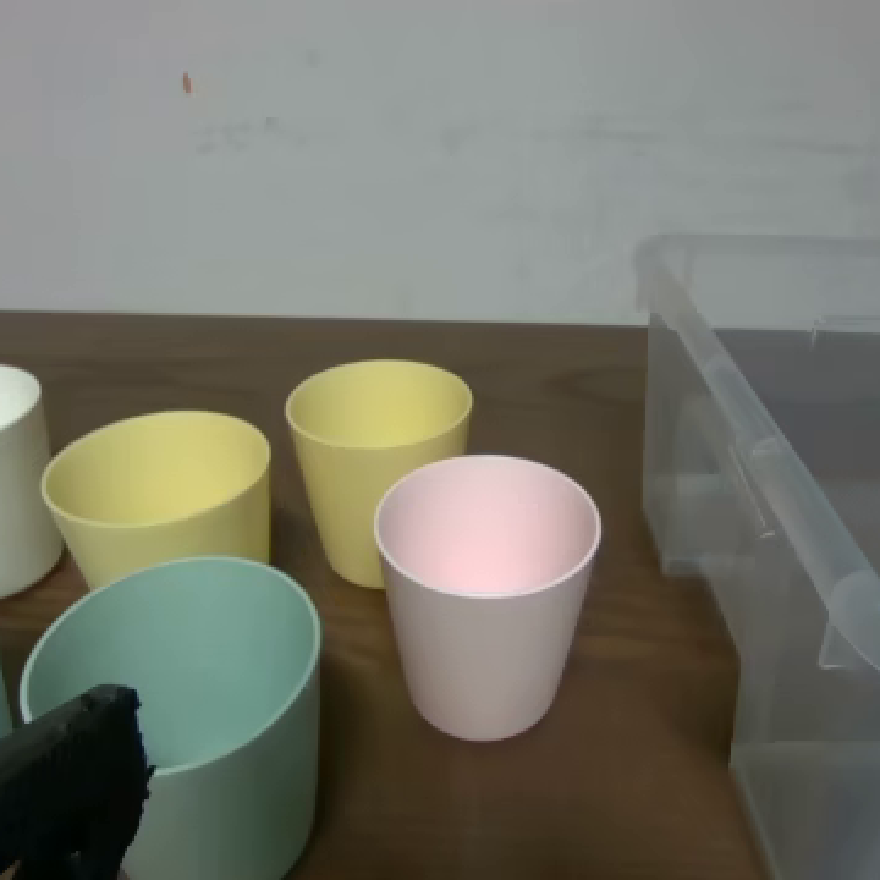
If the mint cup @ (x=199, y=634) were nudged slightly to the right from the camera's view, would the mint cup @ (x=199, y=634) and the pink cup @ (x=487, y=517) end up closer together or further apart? Closer together.
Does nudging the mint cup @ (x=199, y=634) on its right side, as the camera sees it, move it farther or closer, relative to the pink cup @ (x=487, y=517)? Farther.
